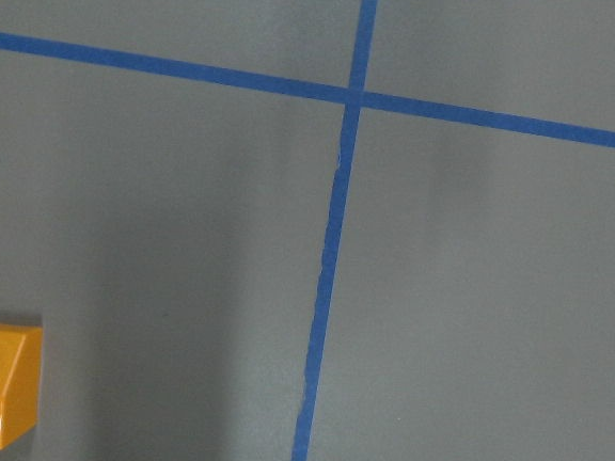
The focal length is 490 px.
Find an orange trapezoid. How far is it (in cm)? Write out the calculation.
Position in the image: (6, 385)
Edges: (13, 324), (13, 442)
Size in the image = 442 - 324 = 118 px
Real size ≈ 6.8 cm
Distance = focal length * real size / size in the image = 490 * 6.8 / 118 = 28.2 cm
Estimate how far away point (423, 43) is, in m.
0.313
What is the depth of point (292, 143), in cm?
31.2
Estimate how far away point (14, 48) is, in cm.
30.0
